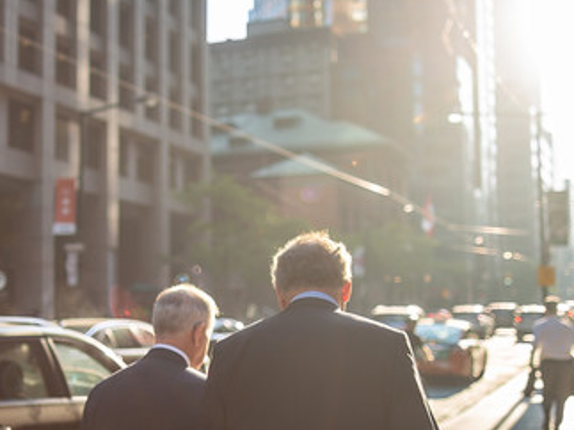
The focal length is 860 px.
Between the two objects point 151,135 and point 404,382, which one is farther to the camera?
point 151,135

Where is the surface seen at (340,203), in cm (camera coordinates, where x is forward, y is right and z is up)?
(7688, 463, 95)

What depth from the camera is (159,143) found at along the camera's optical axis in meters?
51.5

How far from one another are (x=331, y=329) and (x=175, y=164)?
52054 millimetres

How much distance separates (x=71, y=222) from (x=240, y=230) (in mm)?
12884

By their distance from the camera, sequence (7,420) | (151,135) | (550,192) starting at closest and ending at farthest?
1. (7,420)
2. (550,192)
3. (151,135)

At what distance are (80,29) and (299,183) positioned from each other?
3319 centimetres

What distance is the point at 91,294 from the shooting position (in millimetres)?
44781

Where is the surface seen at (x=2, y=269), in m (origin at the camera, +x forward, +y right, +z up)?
(37.90, -12.77, -2.44)

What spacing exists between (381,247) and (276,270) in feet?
218

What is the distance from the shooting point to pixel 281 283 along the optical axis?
2.79 metres

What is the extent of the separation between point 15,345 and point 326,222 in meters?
66.8

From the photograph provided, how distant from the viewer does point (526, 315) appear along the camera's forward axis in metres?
44.1

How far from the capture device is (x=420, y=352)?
1981 centimetres

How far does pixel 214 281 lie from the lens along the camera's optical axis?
52.5 metres

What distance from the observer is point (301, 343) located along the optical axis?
2.51 metres

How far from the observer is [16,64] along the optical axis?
3886cm

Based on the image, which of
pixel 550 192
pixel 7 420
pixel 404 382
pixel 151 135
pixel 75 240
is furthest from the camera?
pixel 151 135

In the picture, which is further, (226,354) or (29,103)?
(29,103)

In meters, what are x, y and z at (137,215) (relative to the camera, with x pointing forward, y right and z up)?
(52.25, -9.15, -0.08)

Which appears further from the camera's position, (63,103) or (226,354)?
(63,103)

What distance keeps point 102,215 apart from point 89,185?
174cm

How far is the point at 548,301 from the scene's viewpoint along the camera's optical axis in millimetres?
14947
